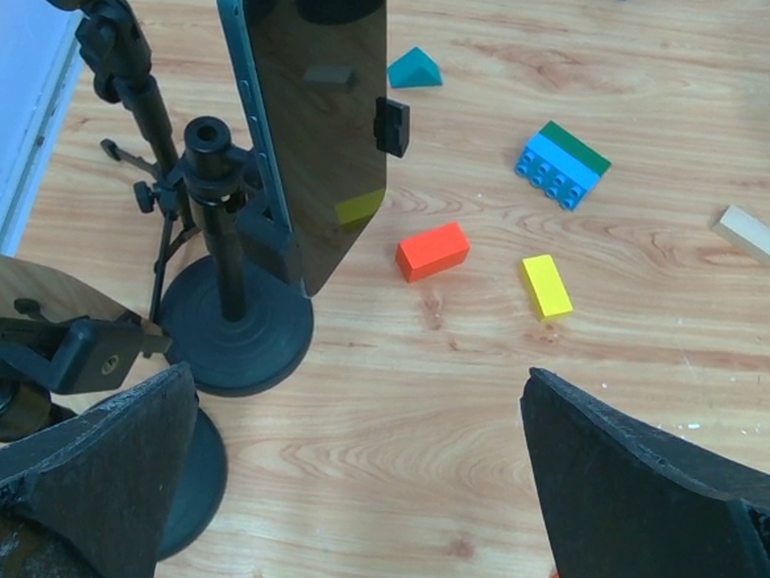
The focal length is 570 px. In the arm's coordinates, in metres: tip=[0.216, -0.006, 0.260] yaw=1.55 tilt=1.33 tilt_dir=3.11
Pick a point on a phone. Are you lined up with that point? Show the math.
Phone: pixel (305, 34)
Where the gripper would land if lowered vertically: (337, 498)
Gap right in the picture ≈ -0.018 m
Gap up in the picture ≈ 0.090 m
Picture right, in the arm's axes = (cos(yaw), sin(yaw)) = (cos(1.55), sin(1.55)) = (0.021, 1.000)
Picture up, in the arm's axes = (-sin(yaw), cos(yaw)) = (-1.000, 0.021)
Move = gap right × picture right + gap up × picture up = -0.018 × (0.021, 1.000) + 0.090 × (-1.000, 0.021) = (-0.090, -0.016) m
New position = tip + move = (0.216, -0.006) + (-0.090, -0.016) = (0.126, -0.022) m
Distance to move = √((-0.090)² + (-0.016)²) = 0.091 m
Lined up (within 0.02 m)? 0.091 ≥ 0.02, so no
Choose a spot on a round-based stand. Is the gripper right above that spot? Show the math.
Round-based stand: pixel (243, 355)
Where the gripper would land if lowered vertically: (337, 498)
Gap right in the picture ≈ -0.068 m
Gap up in the picture ≈ 0.092 m
Picture right, in the arm's axes = (cos(yaw), sin(yaw)) = (cos(1.55), sin(1.55)) = (0.021, 1.000)
Picture up, in the arm's axes = (-sin(yaw), cos(yaw)) = (-1.000, 0.021)
Move = gap right × picture right + gap up × picture up = -0.068 × (0.021, 1.000) + 0.092 × (-1.000, 0.021) = (-0.093, -0.066) m
New position = tip + move = (0.216, -0.006) + (-0.093, -0.066) = (0.123, -0.072) m
Distance to move = √((-0.093)² + (-0.066)²) = 0.114 m
Lined up (within 0.02 m)? 0.114 ≥ 0.02, so no
